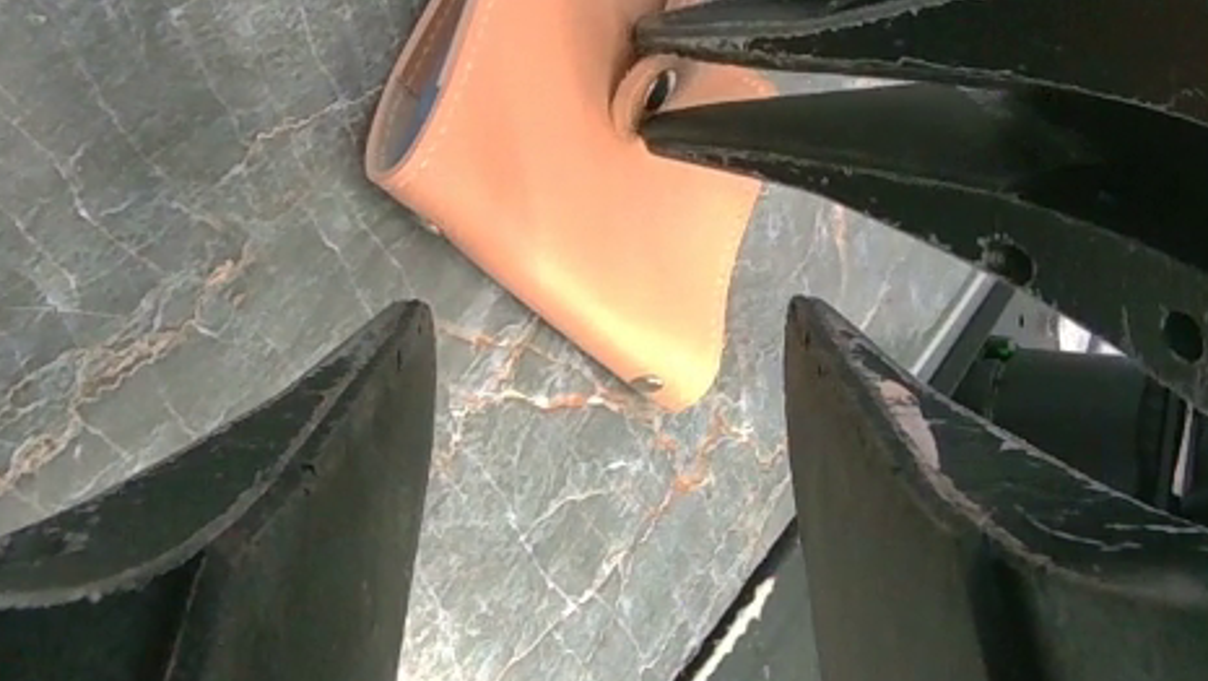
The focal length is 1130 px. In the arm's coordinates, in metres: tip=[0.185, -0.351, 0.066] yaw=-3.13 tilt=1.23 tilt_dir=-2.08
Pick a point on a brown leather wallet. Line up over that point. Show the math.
Brown leather wallet: pixel (598, 224)
Where the gripper would land: (324, 320)
Offset right in the image ≈ 0.053 m
Offset up in the image ≈ 0.017 m
Image right, in the arm's axes = (cos(yaw), sin(yaw)) = (cos(-3.13), sin(-3.13)) = (-1.000, -0.012)
Image up, in the arm's axes = (-sin(yaw), cos(yaw)) = (0.012, -1.000)
Move = offset right · image right + offset up · image up = 0.053 · (-1.000, -0.012) + 0.017 · (0.012, -1.000) = (-0.053, -0.018) m
New position = tip + move = (0.185, -0.351) + (-0.053, -0.018) = (0.132, -0.369) m
Distance to move = √((-0.053)² + (-0.018)²) = 0.056 m
Already lined up (within 0.02 m)? 0.056 ≥ 0.02, so no
